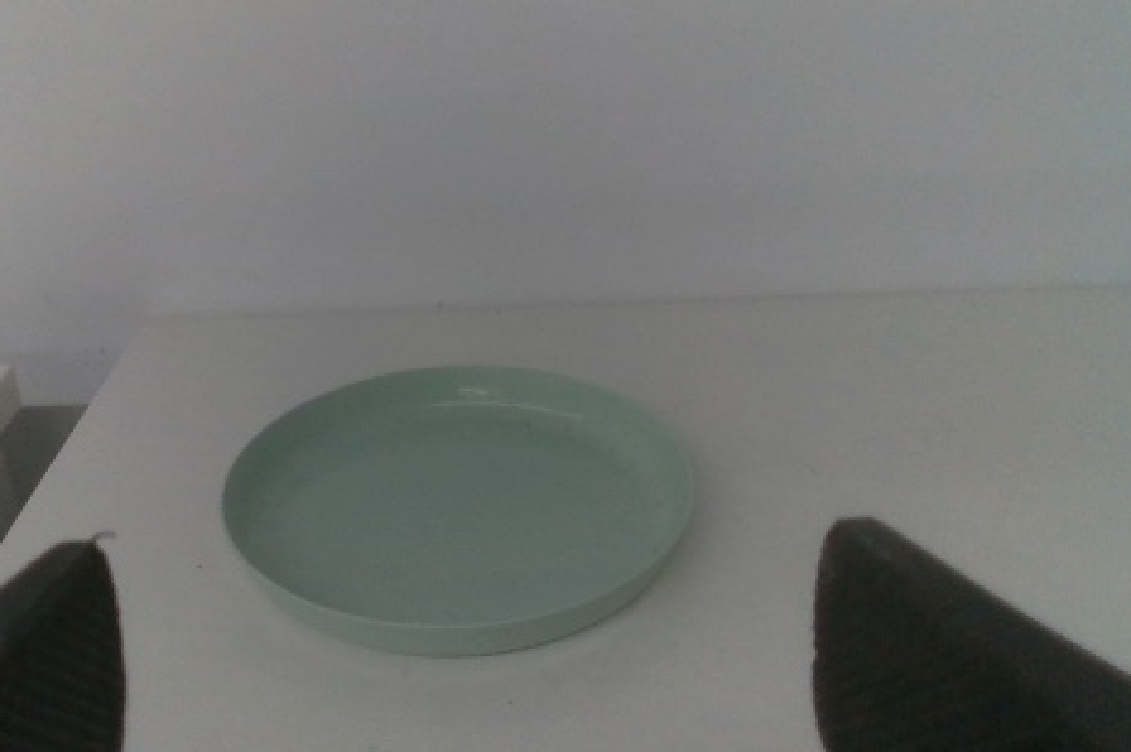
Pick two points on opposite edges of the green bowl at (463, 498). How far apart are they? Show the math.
Real size ≈ 17.8 cm
Edges: (223, 511), (690, 511)
Size in pixels = 690 − 223 = 467 px
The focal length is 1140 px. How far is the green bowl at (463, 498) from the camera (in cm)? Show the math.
Depth = focal length × real size / size in pixels = 1140 × 17.8 / 467 = 43.5 cm
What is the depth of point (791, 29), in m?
0.570
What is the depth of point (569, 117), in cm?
59.5
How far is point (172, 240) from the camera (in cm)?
63.4
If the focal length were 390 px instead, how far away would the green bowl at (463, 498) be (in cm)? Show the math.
Depth = focal length × real size / size in pixels = 390 × 17.8 / 467 = 14.9 cm
